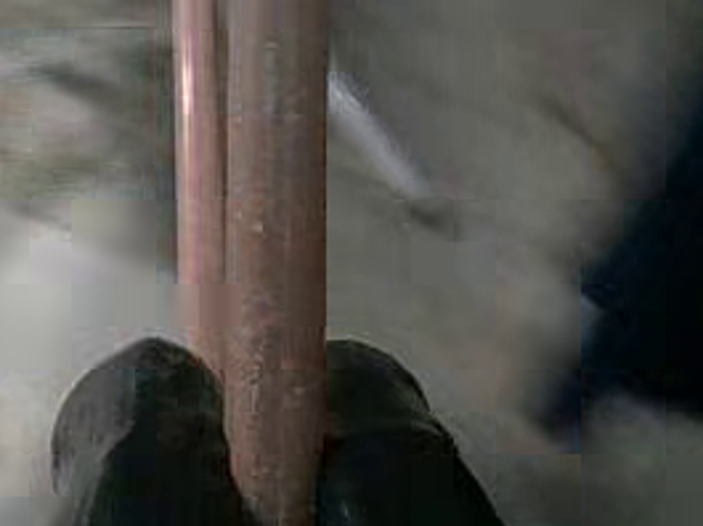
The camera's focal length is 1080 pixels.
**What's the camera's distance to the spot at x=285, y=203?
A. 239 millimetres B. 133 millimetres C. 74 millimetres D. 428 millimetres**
C.

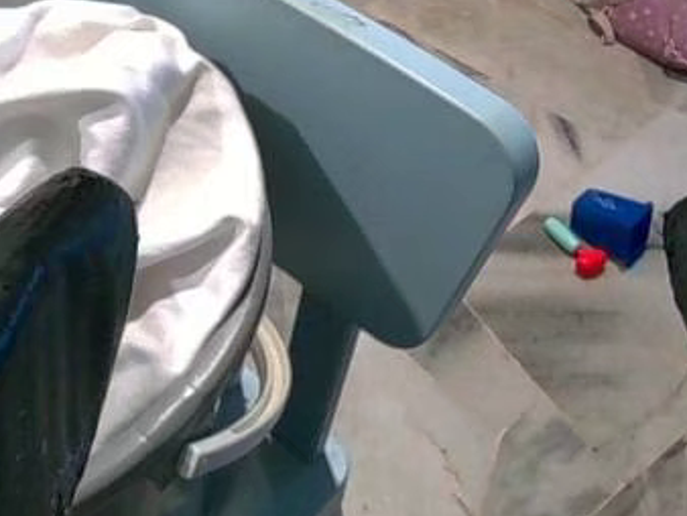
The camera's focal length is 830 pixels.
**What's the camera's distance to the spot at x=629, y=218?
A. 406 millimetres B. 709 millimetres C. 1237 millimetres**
C.

